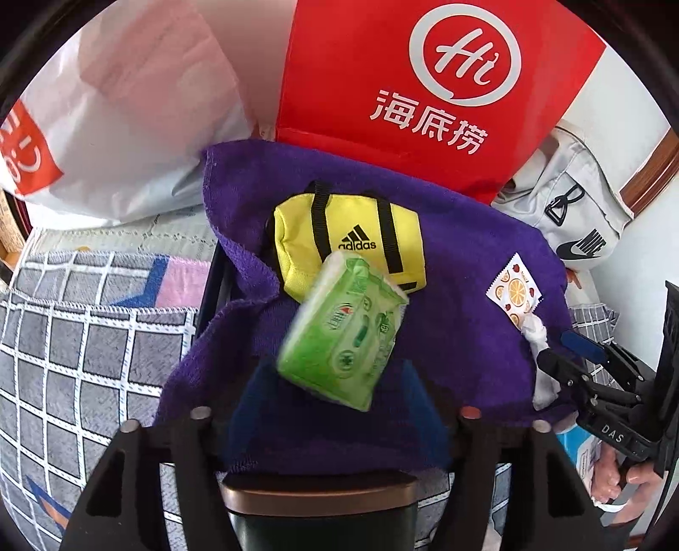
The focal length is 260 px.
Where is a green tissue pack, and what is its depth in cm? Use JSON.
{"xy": [344, 335], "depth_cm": 11.9}
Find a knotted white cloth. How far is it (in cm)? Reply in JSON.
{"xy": [537, 339], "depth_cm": 18.8}
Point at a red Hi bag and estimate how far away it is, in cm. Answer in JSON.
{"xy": [425, 85], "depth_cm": 12.7}
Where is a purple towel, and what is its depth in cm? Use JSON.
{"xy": [467, 322], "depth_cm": 19.0}
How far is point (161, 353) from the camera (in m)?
0.127
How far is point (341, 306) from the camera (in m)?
0.124
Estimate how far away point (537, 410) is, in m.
0.169
